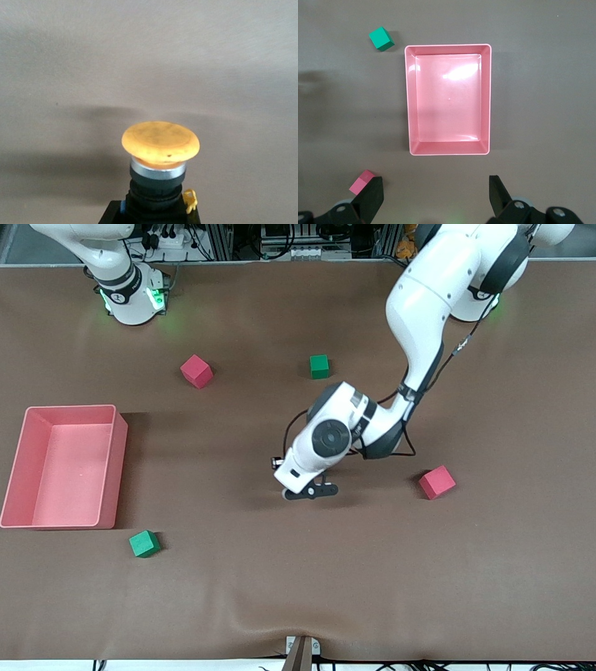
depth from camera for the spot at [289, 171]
22.2 centimetres.
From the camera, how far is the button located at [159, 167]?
12.1 centimetres.
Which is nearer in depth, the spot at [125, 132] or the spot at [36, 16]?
The spot at [125, 132].
